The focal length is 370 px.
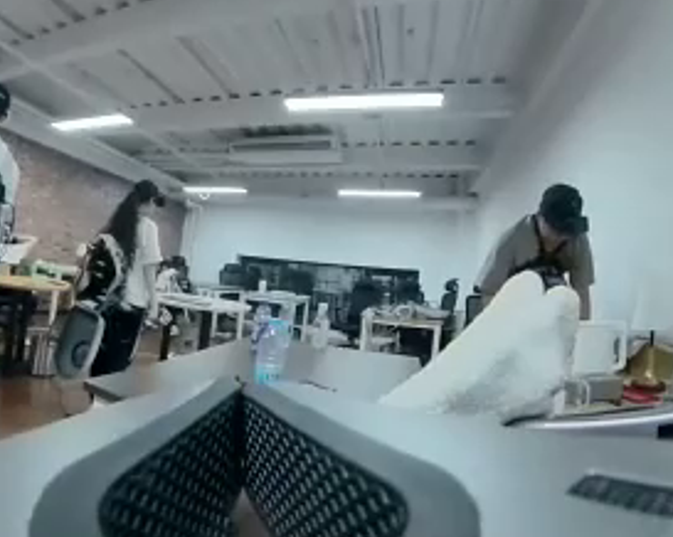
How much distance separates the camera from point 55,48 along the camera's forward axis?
7.021ft

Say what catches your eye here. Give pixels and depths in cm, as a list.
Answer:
- cloth (499, 351): 22.7 cm

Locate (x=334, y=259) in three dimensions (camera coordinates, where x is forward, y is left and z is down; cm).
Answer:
(520.2, 2.9, -11.4)

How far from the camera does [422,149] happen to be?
4926 millimetres

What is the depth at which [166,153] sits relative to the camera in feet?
15.019

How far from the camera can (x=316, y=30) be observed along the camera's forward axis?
253.1 cm

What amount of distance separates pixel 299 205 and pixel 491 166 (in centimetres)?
263.4

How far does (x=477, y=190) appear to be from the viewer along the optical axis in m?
5.072

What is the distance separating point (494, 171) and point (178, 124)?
3.963 meters

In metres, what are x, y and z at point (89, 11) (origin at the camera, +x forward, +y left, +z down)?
(2.011, 1.858, -1.981)

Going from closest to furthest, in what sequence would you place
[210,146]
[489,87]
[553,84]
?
[553,84] → [489,87] → [210,146]

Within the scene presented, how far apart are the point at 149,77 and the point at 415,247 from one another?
12.859ft

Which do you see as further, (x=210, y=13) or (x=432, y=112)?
(x=432, y=112)

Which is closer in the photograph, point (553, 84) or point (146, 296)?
point (146, 296)

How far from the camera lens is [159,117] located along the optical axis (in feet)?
12.591

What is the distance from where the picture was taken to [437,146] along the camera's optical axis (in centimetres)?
489.6

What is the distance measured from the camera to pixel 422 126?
4.381 meters

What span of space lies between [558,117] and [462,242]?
2.336 meters
